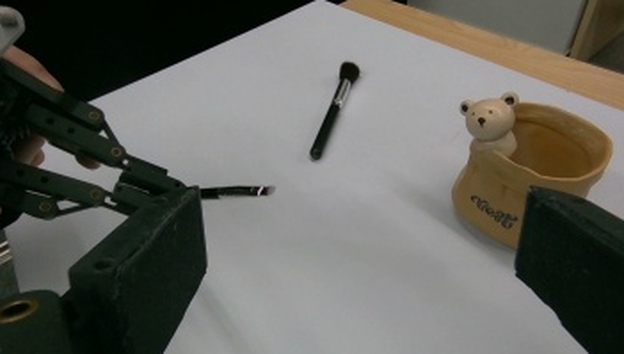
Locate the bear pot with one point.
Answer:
[527,168]

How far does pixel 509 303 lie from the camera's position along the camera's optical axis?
24.2cm

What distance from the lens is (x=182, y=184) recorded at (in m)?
0.231

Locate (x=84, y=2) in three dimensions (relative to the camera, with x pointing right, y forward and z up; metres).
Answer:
(-0.618, 1.072, 0.475)

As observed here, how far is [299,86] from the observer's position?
0.456m

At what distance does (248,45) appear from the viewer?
1.799ft

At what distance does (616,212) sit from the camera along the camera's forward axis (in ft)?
0.905

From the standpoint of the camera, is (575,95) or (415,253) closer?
(415,253)

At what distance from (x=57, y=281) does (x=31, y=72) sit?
173 millimetres

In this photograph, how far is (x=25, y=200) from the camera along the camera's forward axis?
19.0cm

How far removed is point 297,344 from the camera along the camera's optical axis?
245 millimetres

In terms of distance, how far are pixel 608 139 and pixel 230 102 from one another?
0.361 meters

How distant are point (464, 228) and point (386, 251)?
0.062 meters

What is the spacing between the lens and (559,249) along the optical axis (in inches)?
3.21

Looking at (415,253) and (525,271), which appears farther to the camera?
(415,253)

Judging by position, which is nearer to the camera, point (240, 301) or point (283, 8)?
point (240, 301)

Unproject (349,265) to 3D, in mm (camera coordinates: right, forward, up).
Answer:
(27, 279, -64)

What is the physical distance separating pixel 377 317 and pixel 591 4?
144.5 centimetres
